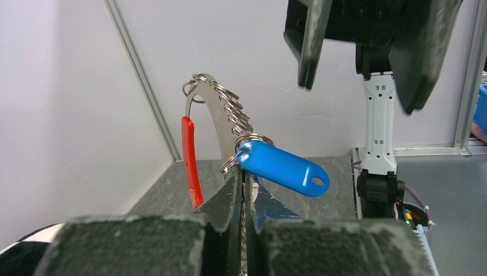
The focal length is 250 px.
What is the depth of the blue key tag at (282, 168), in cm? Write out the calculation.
Real span: about 1.6 cm
Edge pixels: (277, 183), (289, 153)
Span in the image = sqrt((289 - 277)^2 + (183 - 153)^2) = 32 px
Depth = focal length * real span / span in the image = 250 * 1.6 / 32 = 12.5 cm
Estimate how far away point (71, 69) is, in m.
0.706
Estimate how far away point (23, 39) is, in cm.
60.4
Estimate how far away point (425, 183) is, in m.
0.643
